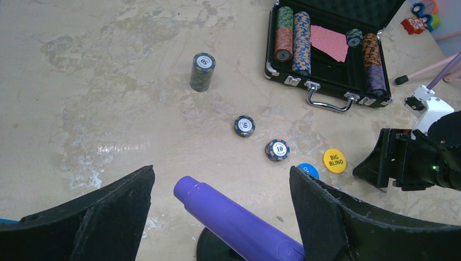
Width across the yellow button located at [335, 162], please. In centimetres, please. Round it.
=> Just about 5 centimetres.
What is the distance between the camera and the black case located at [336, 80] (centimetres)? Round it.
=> Around 54 centimetres.
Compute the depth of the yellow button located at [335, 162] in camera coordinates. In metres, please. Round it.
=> The depth is 0.46 metres.
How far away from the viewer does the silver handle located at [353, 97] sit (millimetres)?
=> Maybe 500 millimetres.
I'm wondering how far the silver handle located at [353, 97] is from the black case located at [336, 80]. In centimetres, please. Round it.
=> Approximately 7 centimetres.
